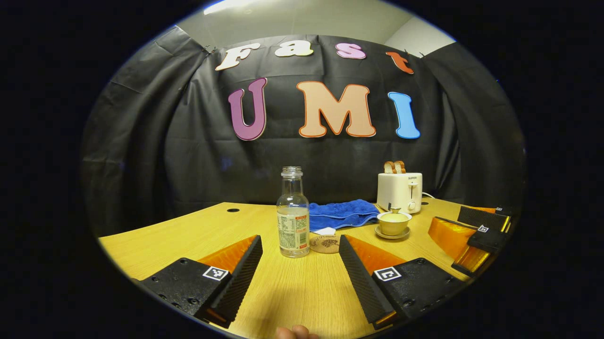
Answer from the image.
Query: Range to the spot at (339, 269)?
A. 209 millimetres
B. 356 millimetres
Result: A
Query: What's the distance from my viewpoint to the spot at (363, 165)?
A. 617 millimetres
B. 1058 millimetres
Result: A
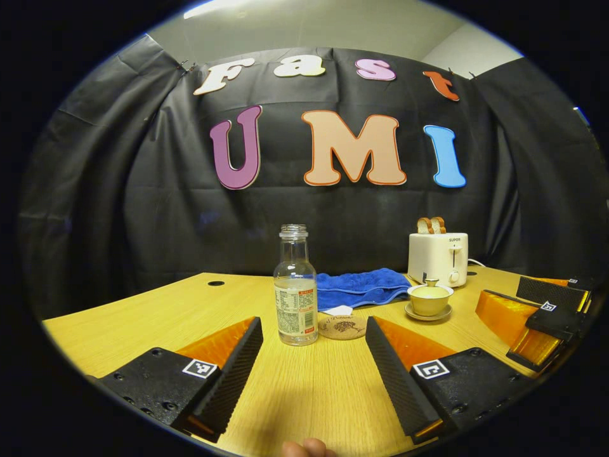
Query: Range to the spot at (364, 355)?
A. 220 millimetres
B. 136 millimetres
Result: A
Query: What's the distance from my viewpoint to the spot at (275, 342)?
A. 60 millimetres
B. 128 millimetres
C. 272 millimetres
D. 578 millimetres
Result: C
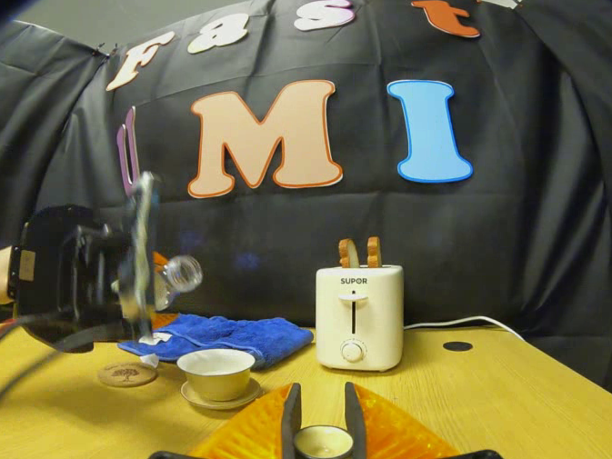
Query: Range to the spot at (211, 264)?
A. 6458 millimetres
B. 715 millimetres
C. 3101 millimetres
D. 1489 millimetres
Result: B
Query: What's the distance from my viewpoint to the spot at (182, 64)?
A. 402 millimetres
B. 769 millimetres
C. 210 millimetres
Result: B
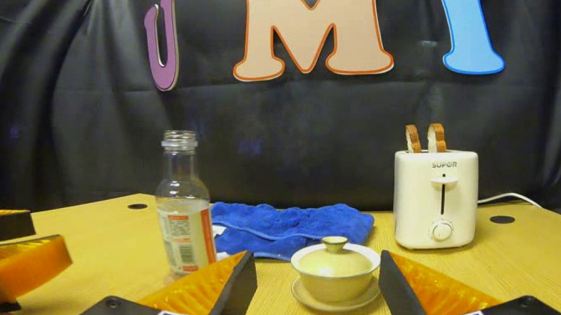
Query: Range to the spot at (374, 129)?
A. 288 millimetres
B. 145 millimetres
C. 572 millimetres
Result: C
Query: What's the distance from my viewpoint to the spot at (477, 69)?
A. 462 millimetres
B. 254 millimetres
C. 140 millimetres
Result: A
